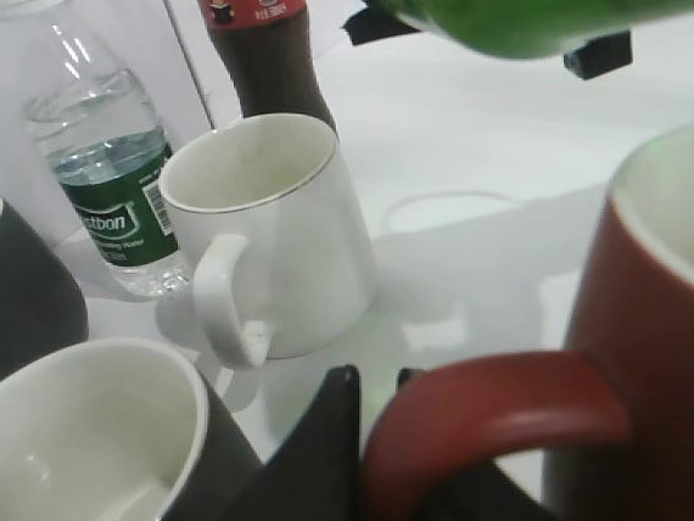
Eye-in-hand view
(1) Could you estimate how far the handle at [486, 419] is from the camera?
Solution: approximately 6.8cm
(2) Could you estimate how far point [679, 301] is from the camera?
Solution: approximately 6.3cm
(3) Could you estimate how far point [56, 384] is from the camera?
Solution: approximately 19.2cm
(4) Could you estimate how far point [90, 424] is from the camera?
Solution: approximately 20.3cm
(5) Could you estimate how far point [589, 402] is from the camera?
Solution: approximately 6.9cm
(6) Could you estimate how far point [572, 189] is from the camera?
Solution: approximately 34.3cm
